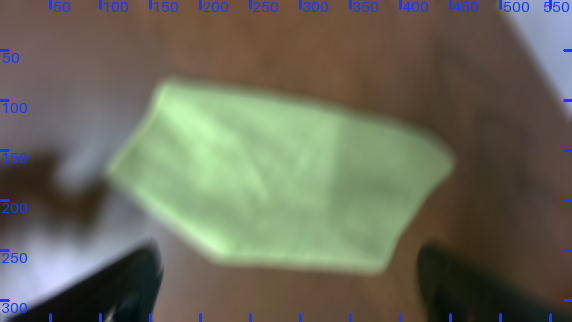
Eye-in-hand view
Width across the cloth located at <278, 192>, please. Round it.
18 centimeters
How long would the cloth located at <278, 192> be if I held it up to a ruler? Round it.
34 centimeters
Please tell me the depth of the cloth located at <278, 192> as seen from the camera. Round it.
32 centimeters
